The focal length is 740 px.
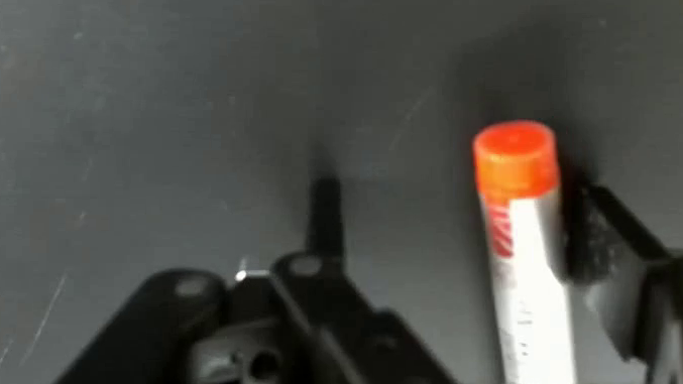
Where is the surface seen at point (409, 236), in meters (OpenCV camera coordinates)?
(0.016, 0.010, 0.176)

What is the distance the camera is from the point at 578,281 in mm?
166

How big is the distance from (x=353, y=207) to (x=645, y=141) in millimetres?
66

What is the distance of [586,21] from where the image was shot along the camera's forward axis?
0.149 meters

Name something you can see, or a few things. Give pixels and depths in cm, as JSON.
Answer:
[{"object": "red marker", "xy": [529, 293], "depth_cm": 16.7}]

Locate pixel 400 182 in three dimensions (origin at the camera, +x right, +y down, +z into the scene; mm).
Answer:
(13, -2, 168)

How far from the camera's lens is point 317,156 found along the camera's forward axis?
0.164 m

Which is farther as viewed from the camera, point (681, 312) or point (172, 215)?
point (172, 215)

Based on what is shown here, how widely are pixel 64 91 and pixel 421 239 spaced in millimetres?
87

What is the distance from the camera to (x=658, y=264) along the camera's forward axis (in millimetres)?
131

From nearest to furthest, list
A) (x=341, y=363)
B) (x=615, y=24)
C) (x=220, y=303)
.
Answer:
(x=341, y=363) < (x=220, y=303) < (x=615, y=24)

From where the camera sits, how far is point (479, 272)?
0.183 metres

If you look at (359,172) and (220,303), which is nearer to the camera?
(220,303)

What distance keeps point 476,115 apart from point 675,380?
0.073m

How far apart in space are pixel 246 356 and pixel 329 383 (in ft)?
0.069

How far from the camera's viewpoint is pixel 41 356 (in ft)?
0.630

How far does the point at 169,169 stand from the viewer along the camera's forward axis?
0.538 ft

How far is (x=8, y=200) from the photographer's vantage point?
167mm
